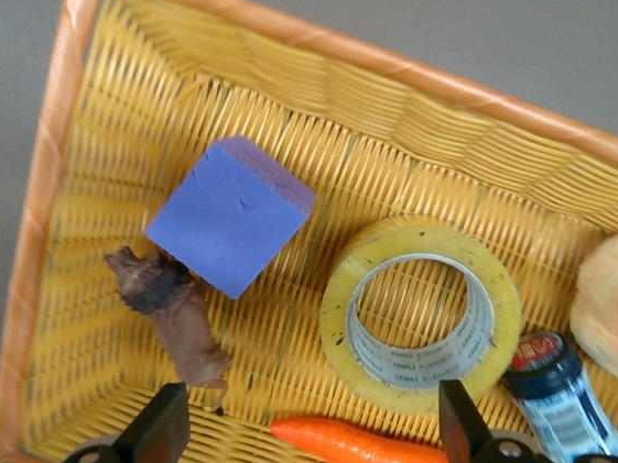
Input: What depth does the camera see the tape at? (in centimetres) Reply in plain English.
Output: The estimated depth of the tape from the camera is 28.4 cm.
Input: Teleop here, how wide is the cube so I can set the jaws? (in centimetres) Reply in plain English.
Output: The width of the cube is 5.8 cm.
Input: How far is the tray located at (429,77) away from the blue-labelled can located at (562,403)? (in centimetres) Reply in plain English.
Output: As the crow flies, the tray to the blue-labelled can is 19.6 cm.
